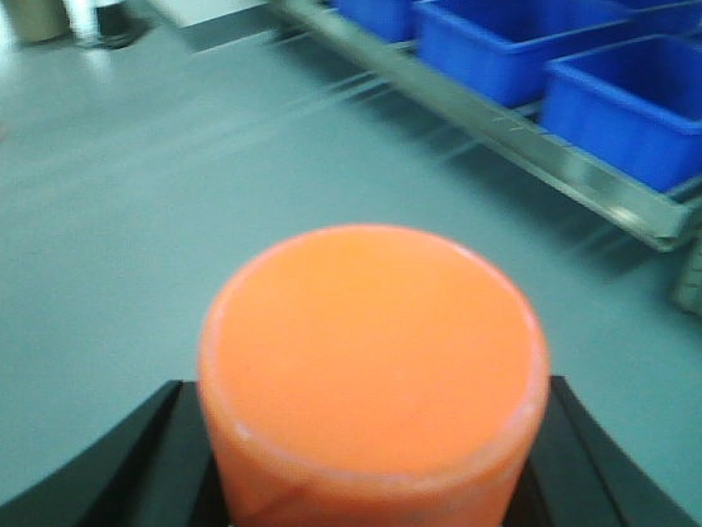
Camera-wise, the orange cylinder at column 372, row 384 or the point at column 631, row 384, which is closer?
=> orange cylinder at column 372, row 384
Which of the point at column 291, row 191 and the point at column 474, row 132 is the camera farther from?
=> point at column 291, row 191
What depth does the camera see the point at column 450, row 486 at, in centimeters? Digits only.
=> 8.1
